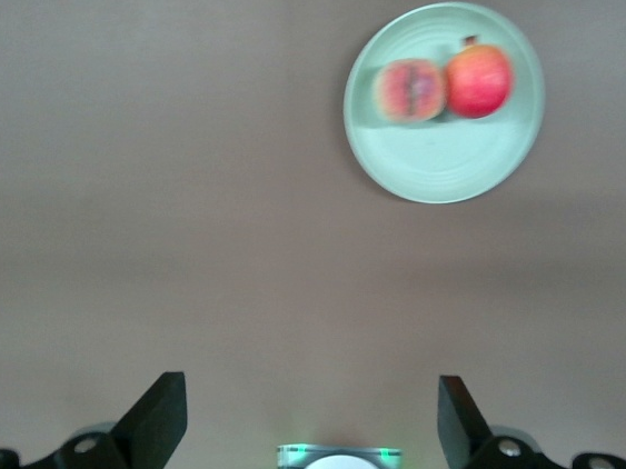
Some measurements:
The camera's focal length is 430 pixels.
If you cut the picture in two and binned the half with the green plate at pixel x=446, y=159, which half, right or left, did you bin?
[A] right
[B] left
A
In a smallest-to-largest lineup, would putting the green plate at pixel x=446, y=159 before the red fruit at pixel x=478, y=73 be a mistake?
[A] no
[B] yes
B
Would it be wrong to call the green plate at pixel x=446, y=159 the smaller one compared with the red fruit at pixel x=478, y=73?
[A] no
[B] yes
B
